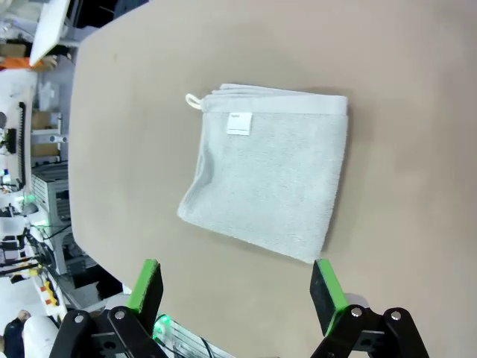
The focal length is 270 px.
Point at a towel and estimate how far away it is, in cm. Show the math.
Location: (268, 175)
Opposite edges: (252, 243), (270, 88)
Apparent size = sqrt((270 - 252)^2 + (243 - 88)^2) = 156 px
Physical size ≈ 18.1 cm
Distance = focal length * physical size / apparent size = 270 * 18.1 / 156 = 31.3 cm
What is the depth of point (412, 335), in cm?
6.8
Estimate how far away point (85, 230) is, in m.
0.650
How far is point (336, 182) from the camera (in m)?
0.258
